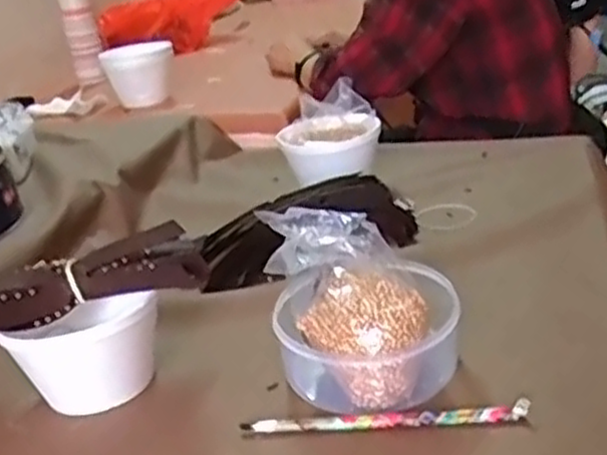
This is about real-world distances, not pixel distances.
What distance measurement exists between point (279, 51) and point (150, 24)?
1.730 ft

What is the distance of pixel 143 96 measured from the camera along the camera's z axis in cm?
140.4

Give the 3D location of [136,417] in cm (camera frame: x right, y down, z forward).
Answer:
(-12.9, 14.8, 60.0)

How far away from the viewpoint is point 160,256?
0.63 metres

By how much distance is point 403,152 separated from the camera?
102.5 cm

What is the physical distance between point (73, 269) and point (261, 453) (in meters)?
0.22

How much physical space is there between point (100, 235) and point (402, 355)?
484 mm

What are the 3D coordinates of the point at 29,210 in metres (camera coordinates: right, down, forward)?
(-0.320, -0.019, 0.903)

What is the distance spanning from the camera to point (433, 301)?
62.0 centimetres

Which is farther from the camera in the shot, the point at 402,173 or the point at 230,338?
the point at 402,173

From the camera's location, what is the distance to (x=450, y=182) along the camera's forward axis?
95.8cm

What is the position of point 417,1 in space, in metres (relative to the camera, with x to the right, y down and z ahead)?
(0.188, -0.372, 1.262)

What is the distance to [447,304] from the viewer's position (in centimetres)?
61.4

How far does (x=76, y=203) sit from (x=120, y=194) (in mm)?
70

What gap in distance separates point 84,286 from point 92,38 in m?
1.20

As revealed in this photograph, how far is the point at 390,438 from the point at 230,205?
58.3cm

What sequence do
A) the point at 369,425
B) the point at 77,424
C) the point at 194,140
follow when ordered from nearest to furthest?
the point at 369,425 → the point at 77,424 → the point at 194,140

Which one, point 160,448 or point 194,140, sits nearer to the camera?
point 160,448

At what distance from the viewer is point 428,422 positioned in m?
0.53

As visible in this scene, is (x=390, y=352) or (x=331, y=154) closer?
(x=390, y=352)

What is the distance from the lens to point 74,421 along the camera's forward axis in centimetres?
60.5

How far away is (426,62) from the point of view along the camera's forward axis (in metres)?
1.27

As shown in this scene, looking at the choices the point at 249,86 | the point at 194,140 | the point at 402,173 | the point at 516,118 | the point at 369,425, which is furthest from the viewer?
the point at 249,86
